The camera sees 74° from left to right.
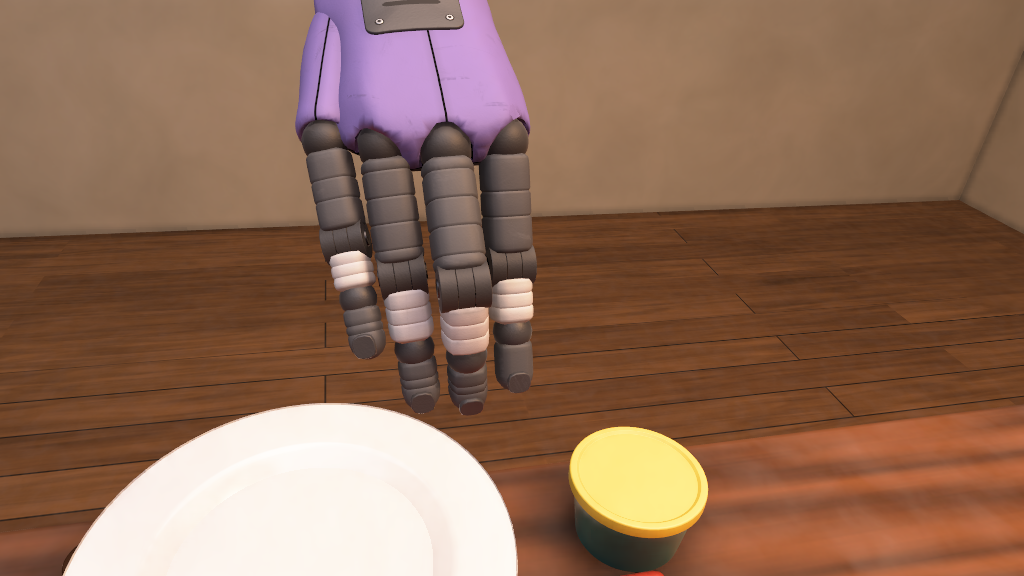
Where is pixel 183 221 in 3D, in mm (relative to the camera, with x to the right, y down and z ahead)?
(-1218, -247, 2526)

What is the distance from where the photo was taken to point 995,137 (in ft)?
10.270

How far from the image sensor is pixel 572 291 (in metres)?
2.345

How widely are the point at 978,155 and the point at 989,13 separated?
0.675 metres

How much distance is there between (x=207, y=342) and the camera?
1964mm

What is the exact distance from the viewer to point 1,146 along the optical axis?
7.414 ft

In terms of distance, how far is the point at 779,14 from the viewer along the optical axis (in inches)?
103.86

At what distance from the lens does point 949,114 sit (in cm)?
306.3

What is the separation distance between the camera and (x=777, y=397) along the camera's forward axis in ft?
6.285

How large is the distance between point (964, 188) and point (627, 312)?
85.46 inches

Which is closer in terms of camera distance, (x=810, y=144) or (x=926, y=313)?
(x=926, y=313)

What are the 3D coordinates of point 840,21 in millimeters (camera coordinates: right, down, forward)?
(1307, -1060, 2711)

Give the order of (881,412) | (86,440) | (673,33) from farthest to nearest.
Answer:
(673,33) → (881,412) → (86,440)

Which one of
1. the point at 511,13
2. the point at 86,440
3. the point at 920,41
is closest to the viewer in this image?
the point at 86,440

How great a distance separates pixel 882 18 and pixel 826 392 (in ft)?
5.589

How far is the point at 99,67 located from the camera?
220.6 centimetres

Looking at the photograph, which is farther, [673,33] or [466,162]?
[673,33]

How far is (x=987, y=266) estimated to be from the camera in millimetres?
2722

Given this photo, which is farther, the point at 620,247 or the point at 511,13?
the point at 620,247

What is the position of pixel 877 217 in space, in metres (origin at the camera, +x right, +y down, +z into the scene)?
(1.653, -0.319, 3.083)

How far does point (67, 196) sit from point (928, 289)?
3.120 m

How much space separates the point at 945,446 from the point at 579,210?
231.7 cm

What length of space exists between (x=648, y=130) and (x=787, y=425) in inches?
54.92
